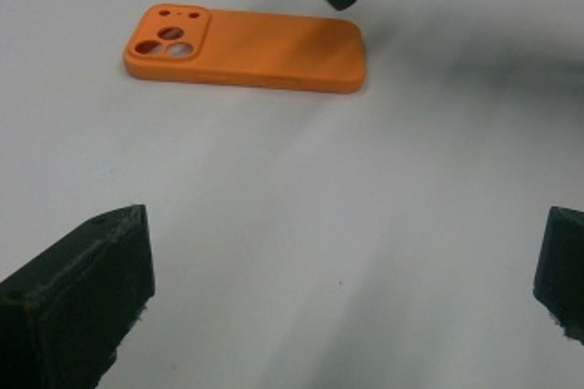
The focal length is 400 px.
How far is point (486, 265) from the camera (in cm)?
18.5
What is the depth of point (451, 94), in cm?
26.5
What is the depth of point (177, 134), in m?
0.219
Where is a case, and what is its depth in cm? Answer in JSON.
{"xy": [247, 50], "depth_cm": 25.6}
